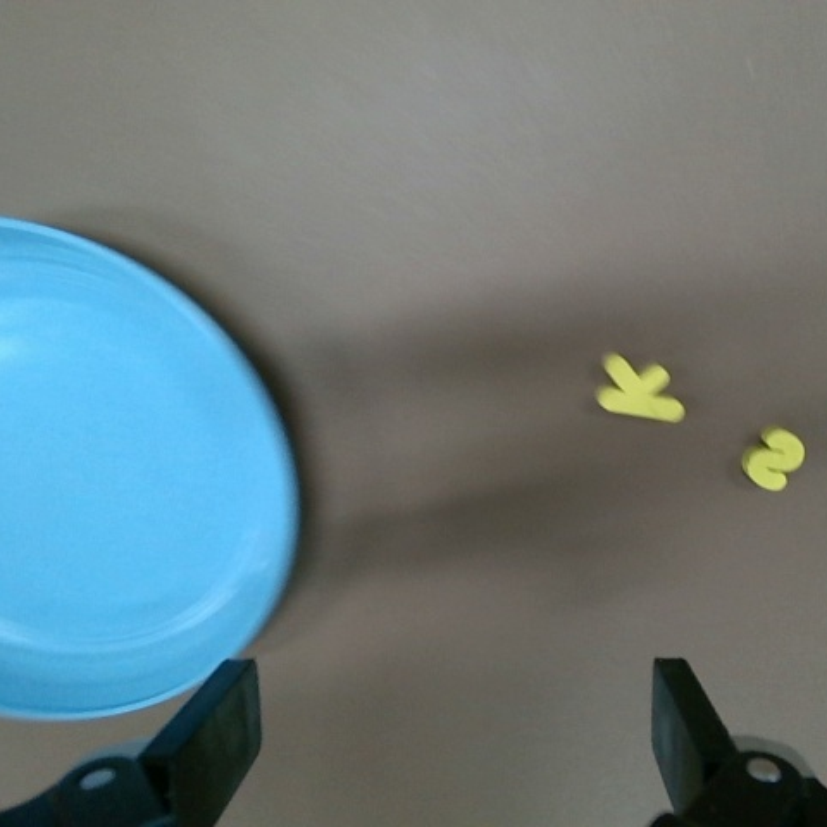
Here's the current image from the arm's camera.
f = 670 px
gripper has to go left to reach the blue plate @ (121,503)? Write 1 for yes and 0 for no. 1
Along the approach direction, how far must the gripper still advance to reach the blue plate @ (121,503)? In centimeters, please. 10.4
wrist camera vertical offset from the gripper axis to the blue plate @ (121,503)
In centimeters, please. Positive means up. 2.0
